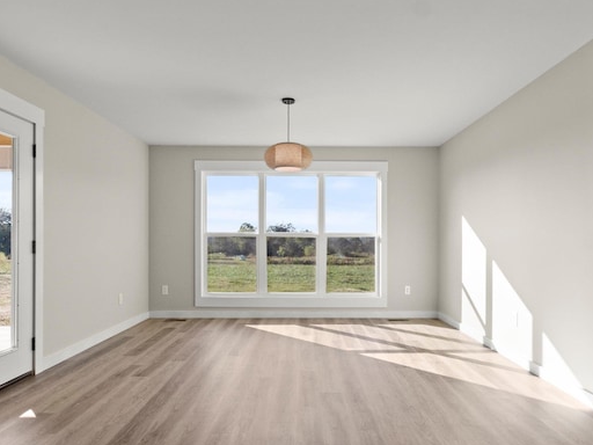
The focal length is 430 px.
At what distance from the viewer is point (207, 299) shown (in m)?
6.55

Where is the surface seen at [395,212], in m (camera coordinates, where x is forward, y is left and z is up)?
(6.52, -1.51, 0.15)

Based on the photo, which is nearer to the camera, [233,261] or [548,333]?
[548,333]

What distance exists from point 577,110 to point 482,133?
1745 millimetres

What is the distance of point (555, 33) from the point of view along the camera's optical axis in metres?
2.88

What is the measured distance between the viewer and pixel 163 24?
9.45 ft

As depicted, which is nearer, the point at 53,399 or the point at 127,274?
the point at 53,399

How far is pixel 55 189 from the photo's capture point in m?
4.18

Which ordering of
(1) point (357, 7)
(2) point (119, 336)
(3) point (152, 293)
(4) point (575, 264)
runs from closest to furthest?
(1) point (357, 7) → (4) point (575, 264) → (2) point (119, 336) → (3) point (152, 293)

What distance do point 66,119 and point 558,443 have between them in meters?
4.85

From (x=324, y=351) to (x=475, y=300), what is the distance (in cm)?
196

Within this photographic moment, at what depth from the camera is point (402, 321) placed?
20.4 ft

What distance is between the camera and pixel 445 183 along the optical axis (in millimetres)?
6224

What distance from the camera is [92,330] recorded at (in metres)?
4.85

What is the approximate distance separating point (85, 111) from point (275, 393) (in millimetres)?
3560

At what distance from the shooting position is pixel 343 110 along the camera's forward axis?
15.5 feet

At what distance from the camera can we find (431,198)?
21.4 ft

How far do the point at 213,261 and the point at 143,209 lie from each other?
1.29 meters

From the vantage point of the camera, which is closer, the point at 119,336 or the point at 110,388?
the point at 110,388

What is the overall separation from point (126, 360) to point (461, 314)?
398cm

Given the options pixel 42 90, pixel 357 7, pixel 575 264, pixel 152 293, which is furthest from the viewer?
pixel 152 293

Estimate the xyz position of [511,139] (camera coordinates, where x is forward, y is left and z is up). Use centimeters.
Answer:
(422, -214, 82)

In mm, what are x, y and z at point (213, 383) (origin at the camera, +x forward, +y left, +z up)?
(3594, 680, -1322)
